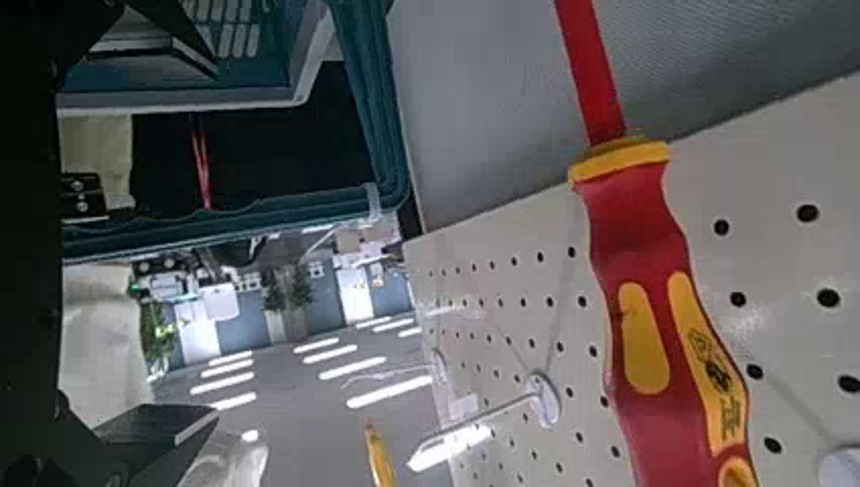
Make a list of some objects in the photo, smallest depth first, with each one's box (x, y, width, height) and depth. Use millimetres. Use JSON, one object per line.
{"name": "red and yellow screwdriver", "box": [556, 0, 203, 487], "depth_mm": 97}
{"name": "white pegboard", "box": [406, 77, 454, 410], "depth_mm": 155}
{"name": "metal pegboard hook", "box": [410, 371, 150, 92], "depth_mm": 296}
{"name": "metal pegboard hook", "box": [341, 349, 109, 41], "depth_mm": 457}

